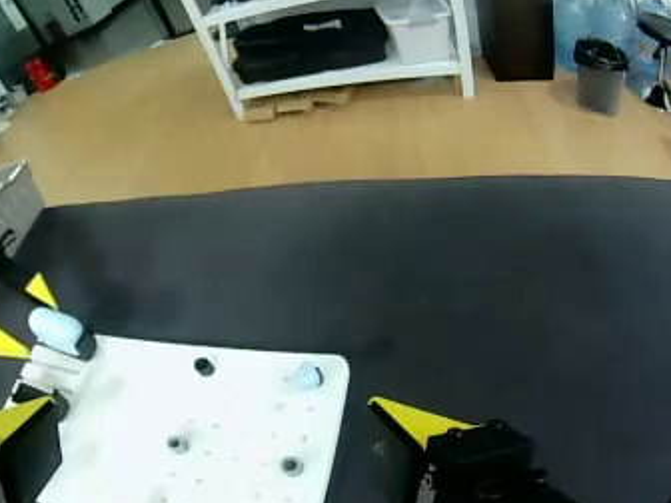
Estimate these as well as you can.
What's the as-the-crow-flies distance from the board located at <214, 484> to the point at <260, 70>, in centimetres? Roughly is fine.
195 centimetres.
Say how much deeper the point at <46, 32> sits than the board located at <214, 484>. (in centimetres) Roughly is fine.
293 centimetres.
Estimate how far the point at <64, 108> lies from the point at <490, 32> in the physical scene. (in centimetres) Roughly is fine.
336 centimetres.
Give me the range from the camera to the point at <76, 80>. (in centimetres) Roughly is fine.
350 centimetres.
